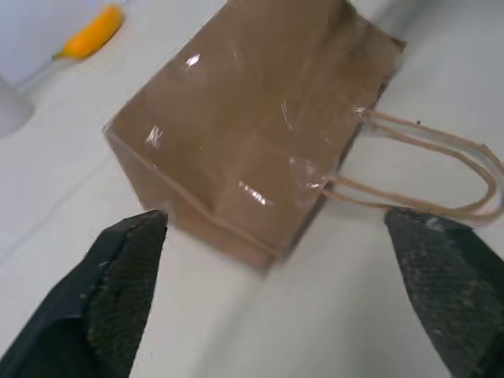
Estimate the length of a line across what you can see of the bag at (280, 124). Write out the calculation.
Actual size: about 12.9 cm
Endpoints: (172, 60), (341, 161)
Apparent size = sqrt((341 - 172)^2 + (161 - 60)^2) = 197 px
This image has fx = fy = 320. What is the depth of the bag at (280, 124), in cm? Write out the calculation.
Depth = focal length * actual size / apparent size = 320 * 12.9 / 197 = 21.0 cm
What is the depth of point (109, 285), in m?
0.063
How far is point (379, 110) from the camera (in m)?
0.260
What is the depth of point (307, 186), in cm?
20.2
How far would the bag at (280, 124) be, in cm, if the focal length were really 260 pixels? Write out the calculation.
Depth = focal length * actual size / apparent size = 260 * 12.9 / 197 = 17.0 cm
